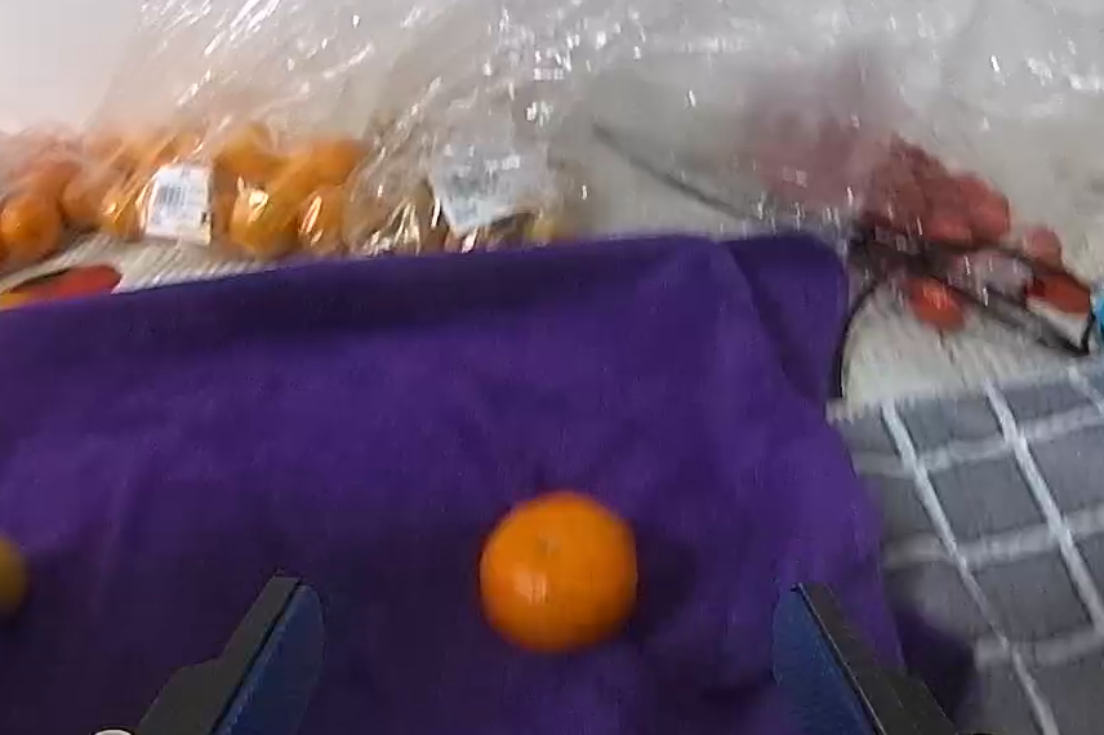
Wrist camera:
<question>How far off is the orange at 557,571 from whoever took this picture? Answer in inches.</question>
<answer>The camera sees the orange at 557,571 at a depth of 7.4 in.</answer>
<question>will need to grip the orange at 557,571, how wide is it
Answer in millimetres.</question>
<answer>The orange at 557,571 measures 40 mm across.</answer>
